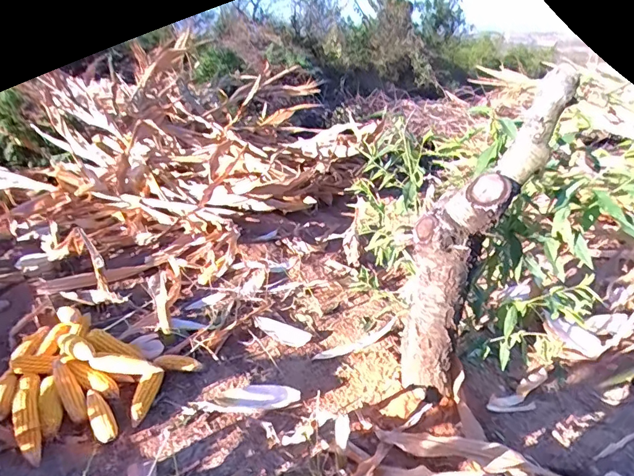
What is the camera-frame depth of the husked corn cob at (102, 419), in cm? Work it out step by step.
Edge pixels: (90, 389), (109, 442)
True span across the view ≈ 12.7 cm
Span in pixels = √((109 − 90)² + (442 − 389)²) = 56 px
Focal length ≈ 450 px
Depth = focal length × true span / span in pixels = 450 × 12.7 / 56 = 102.1 cm
